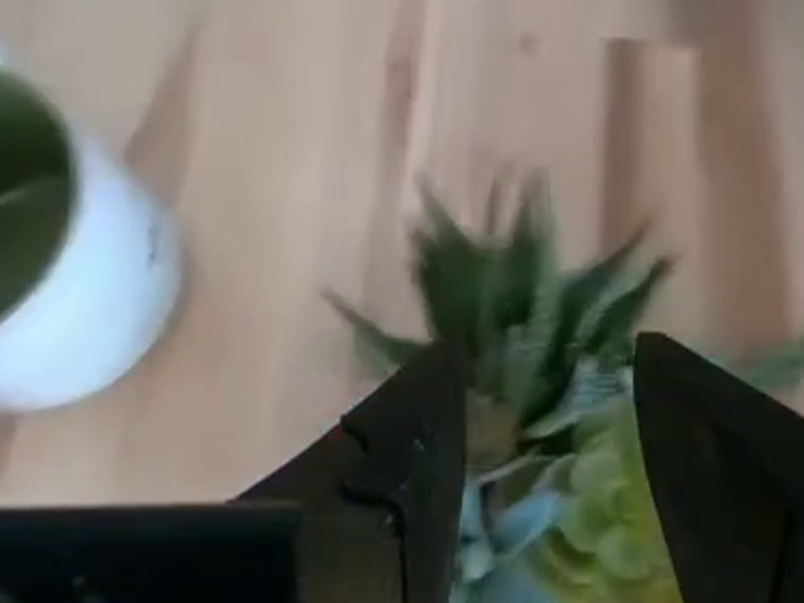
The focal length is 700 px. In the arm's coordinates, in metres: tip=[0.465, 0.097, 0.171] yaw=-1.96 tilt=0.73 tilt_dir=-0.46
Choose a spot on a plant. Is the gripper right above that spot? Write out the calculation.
Plant: pixel (537, 319)
Going straight down, the gripper lands at: (514, 420)
Gap right in the image ≈ 0.006 m
Gap up in the image ≈ 0.025 m
Image right, in the arm's axes = (cos(yaw), sin(yaw)) = (cos(-1.96), sin(-1.96)) = (-0.379, -0.925)
Image up, in the arm's axes = (-sin(yaw), cos(yaw)) = (0.925, -0.379)
Move = gap right × image right + gap up × image up = 0.006 × (-0.379, -0.925) + 0.025 × (0.925, -0.379) = (0.021, -0.015) m
Target = tip + move = (0.465, 0.097) + (0.021, -0.015) = (0.486, 0.082) m
Distance to move = √(0.021² + (-0.015)²) = 0.026 m
Lined up (within 0.02 m)? 0.026 ≥ 0.02, so no
